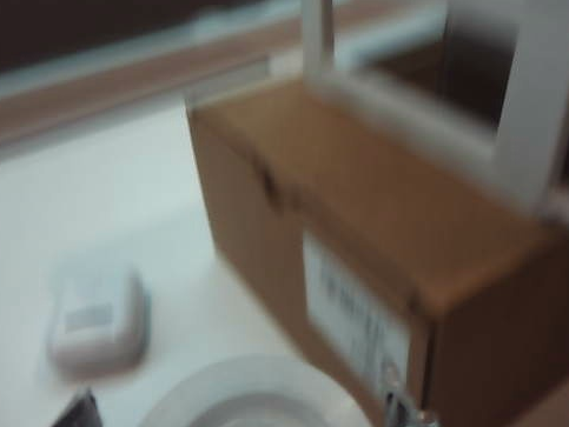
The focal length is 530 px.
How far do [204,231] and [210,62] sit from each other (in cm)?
27.8

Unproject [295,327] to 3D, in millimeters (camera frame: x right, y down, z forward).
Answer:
(5, 51, 238)

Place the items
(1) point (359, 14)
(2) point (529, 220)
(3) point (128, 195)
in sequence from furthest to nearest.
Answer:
(1) point (359, 14) → (3) point (128, 195) → (2) point (529, 220)

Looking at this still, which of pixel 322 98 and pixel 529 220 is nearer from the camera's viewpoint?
pixel 529 220

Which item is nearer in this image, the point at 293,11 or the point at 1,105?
the point at 1,105

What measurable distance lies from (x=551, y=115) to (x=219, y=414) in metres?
0.119

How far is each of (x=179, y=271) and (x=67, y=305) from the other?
6.4 centimetres

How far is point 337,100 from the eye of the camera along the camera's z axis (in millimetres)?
241

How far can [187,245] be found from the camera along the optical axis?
320 millimetres

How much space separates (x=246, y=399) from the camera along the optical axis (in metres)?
0.109

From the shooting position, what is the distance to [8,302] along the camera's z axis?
29.5 cm

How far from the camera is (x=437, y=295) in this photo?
0.494ft

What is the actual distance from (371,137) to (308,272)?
61 millimetres

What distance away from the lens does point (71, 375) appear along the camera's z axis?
9.96 inches

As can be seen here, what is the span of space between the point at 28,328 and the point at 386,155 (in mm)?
203

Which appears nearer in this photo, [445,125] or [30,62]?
[445,125]

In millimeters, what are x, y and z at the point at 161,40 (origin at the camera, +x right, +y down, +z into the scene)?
(-139, -196, 606)

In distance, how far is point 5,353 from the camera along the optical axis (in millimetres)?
267

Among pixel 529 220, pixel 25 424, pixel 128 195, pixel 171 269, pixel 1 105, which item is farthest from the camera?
pixel 1 105

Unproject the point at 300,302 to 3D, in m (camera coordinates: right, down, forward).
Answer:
(0.007, 0.037, 0.219)

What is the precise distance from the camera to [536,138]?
157 mm

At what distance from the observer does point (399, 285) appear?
0.155 metres

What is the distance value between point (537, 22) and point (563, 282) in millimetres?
86
